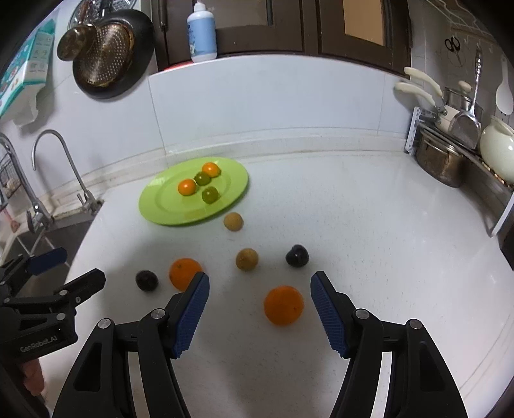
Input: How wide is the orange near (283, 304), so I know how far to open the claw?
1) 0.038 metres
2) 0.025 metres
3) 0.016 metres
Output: 1
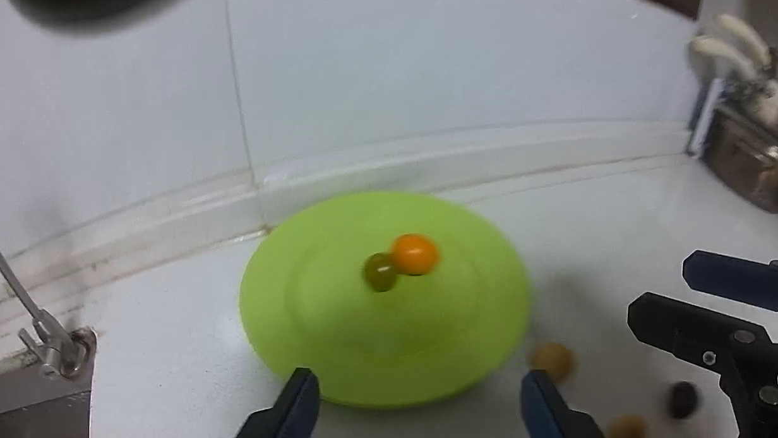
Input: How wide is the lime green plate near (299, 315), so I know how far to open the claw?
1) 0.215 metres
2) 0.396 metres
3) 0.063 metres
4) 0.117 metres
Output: 1
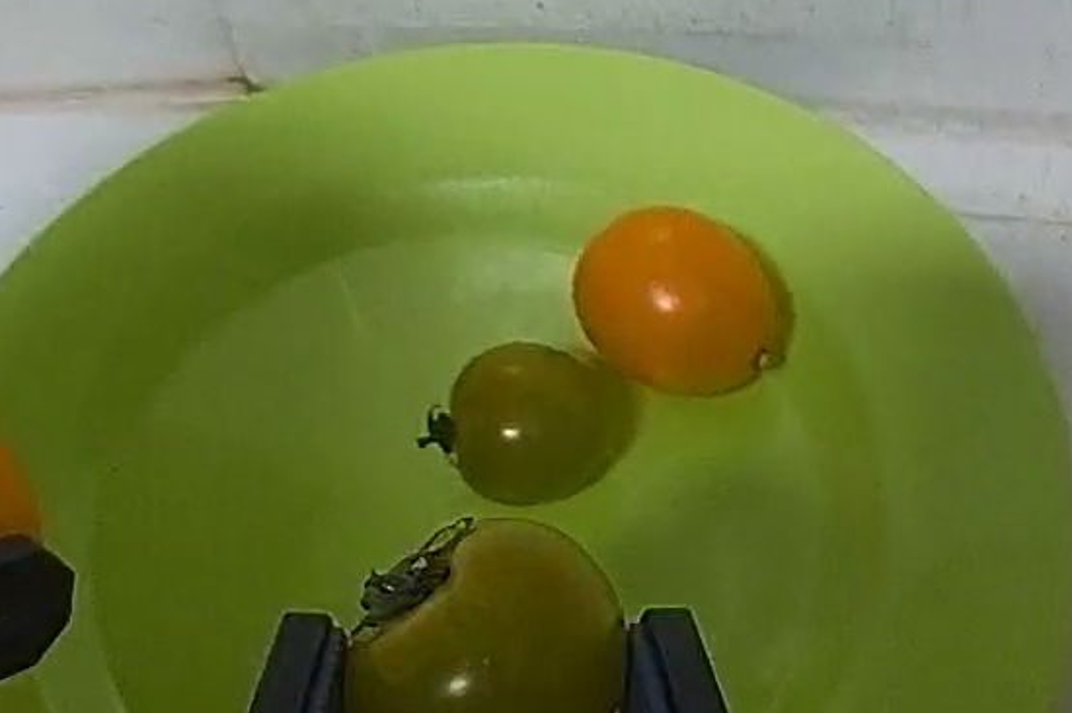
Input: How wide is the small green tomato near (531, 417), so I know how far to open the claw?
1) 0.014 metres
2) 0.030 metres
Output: 2
